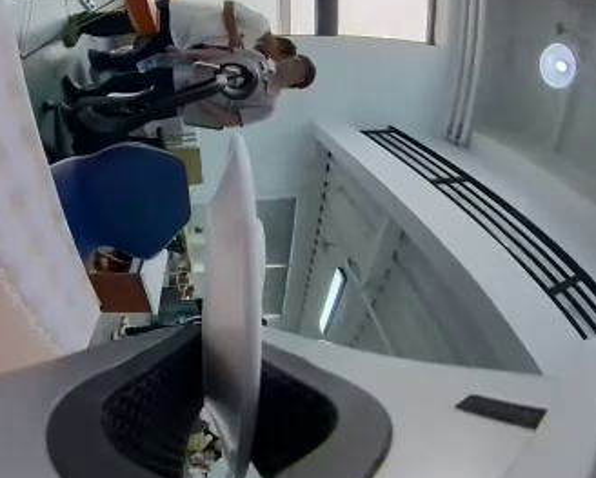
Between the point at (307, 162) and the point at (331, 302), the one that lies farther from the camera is the point at (307, 162).
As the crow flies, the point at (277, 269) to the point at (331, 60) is three hundred forty-five centimetres.
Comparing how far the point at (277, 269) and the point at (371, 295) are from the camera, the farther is the point at (277, 269).
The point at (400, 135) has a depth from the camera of three hundred seventy-two centimetres.
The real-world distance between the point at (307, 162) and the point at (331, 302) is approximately one hundred ninety centimetres.
